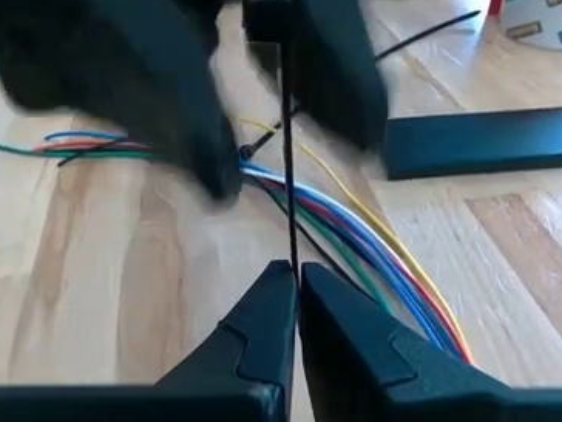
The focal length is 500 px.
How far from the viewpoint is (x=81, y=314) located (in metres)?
0.215

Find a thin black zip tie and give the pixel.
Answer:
(287,152)

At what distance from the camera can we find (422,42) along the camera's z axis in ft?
1.398

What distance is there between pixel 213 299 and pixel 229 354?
0.160m

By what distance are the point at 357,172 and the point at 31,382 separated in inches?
7.63

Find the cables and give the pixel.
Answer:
[352,237]

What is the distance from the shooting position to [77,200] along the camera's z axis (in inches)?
10.78

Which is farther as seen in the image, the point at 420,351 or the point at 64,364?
the point at 64,364

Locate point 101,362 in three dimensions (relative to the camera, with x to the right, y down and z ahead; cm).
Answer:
(-7.2, 6.0, 19.7)

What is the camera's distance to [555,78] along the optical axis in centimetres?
37.1

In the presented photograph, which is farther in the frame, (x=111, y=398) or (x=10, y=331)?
(x=10, y=331)

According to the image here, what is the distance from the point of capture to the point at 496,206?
0.265m

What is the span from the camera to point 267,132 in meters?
0.324

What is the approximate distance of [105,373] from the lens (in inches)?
7.63

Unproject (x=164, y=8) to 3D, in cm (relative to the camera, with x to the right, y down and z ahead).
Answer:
(-1.7, -3.0, 7.3)

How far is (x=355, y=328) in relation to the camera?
74 mm

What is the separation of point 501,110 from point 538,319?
16.2 cm

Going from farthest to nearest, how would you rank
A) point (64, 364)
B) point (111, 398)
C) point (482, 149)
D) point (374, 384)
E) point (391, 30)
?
point (391, 30), point (482, 149), point (64, 364), point (374, 384), point (111, 398)

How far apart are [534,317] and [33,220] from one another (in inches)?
9.69
